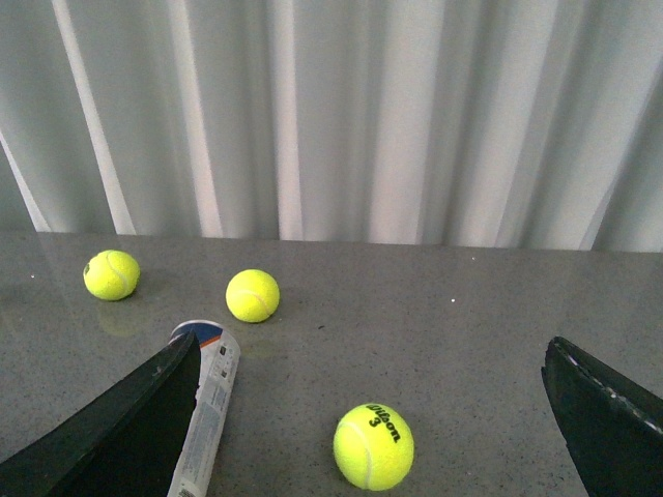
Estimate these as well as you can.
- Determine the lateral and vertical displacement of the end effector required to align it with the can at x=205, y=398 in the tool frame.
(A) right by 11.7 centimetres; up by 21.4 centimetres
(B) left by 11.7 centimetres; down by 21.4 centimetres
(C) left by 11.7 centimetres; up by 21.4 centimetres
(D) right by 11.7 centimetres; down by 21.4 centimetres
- B
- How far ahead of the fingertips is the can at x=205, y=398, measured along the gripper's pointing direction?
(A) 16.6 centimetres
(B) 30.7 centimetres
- A
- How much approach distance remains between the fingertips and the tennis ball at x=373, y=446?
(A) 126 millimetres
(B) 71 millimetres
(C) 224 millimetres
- A
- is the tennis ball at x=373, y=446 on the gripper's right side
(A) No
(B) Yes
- B
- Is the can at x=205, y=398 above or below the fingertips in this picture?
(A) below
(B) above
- A
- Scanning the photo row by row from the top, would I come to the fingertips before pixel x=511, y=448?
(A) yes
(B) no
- A
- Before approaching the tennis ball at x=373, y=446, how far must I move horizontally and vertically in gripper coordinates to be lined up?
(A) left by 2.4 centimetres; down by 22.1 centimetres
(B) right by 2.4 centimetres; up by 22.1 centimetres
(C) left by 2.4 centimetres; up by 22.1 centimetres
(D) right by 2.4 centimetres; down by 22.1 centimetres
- D
